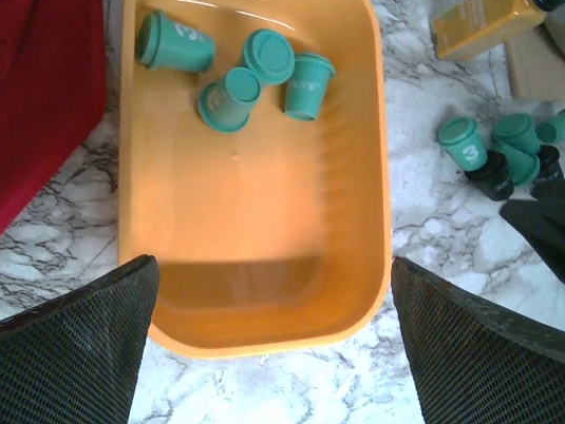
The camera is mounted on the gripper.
Q1. What is the distance between the camera and the point at (180, 314) (cm)? Digits only.
A1. 25.7

Q2. Estimate the camera's range to the point at (311, 79). Give it in cm. Digits only.
A2. 29.0

Q3. Let me know the depth of the point at (370, 252). Give it in cm. Digits only.
A3. 27.2

Q4. I want to know how far the point at (161, 84) is from the camera. Give it in cm. Digits only.
A4. 27.0

Q5. Which of the point at (198, 12) and the point at (50, 128) is at the greater distance from the camera?
A5. point at (198, 12)

